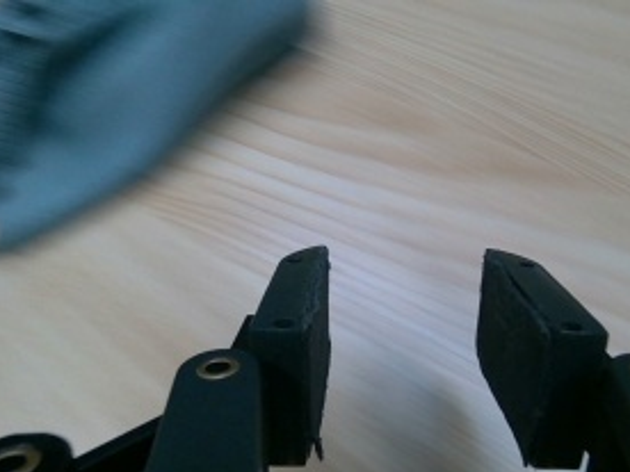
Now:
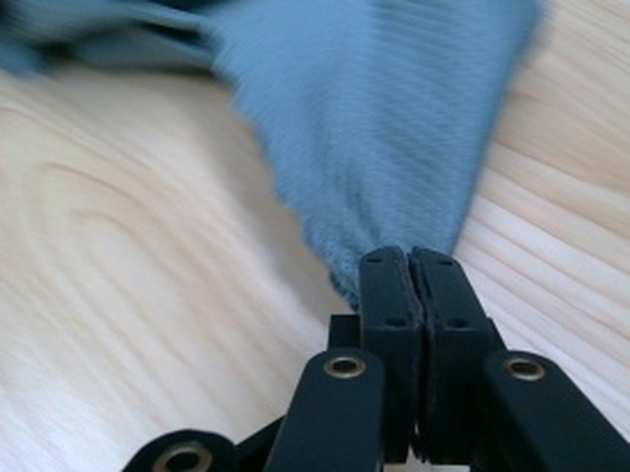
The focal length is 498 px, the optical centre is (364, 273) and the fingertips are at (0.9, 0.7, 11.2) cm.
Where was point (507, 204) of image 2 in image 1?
[280, 153]
